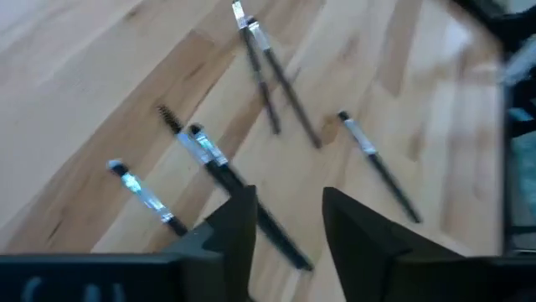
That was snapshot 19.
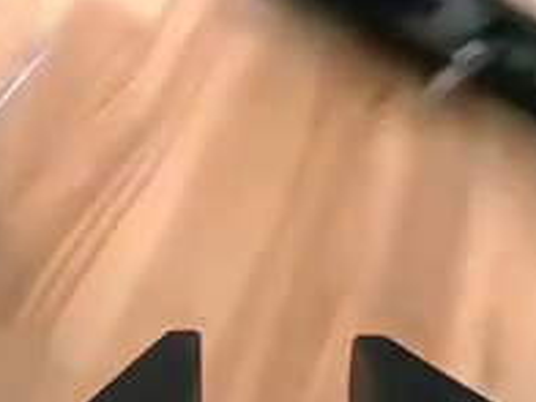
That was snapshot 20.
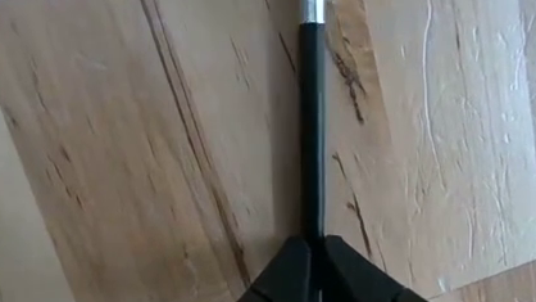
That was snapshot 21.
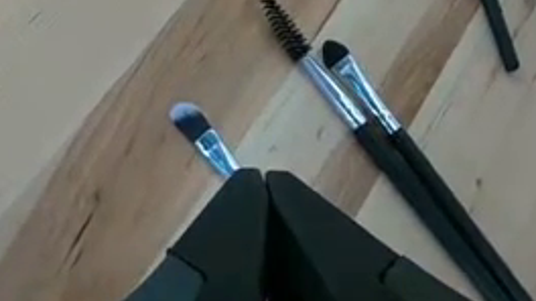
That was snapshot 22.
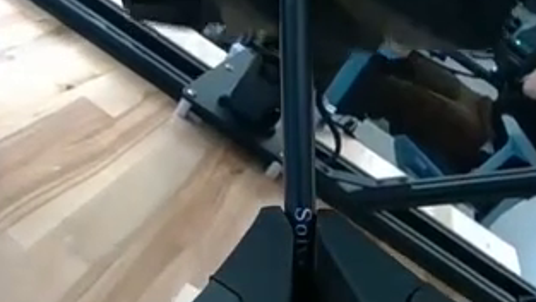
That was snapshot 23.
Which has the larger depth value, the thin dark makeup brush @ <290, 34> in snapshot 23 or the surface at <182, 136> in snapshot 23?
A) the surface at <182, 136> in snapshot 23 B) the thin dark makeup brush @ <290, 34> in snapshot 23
A) the surface at <182, 136> in snapshot 23
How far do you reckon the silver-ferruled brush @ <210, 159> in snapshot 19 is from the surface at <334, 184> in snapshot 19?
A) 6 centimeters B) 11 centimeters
B) 11 centimeters
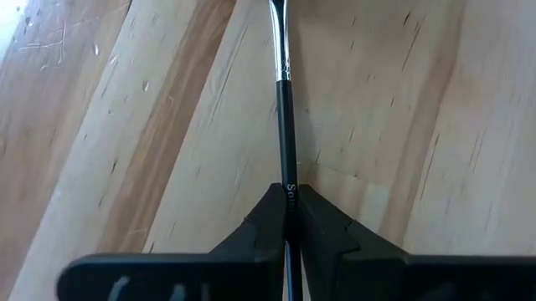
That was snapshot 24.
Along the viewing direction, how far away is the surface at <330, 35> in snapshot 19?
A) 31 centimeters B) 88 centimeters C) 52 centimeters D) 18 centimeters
A) 31 centimeters
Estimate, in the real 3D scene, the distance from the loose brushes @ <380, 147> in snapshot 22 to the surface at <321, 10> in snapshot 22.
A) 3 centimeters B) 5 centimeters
B) 5 centimeters
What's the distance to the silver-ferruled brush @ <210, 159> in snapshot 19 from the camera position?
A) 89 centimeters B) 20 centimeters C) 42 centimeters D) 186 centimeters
B) 20 centimeters
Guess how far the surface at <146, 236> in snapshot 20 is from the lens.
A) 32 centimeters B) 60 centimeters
A) 32 centimeters
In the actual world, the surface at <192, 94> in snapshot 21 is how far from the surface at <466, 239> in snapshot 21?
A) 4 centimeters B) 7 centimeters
B) 7 centimeters
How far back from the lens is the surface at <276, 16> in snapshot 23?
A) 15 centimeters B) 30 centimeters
A) 15 centimeters
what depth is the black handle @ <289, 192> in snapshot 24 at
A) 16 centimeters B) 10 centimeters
B) 10 centimeters
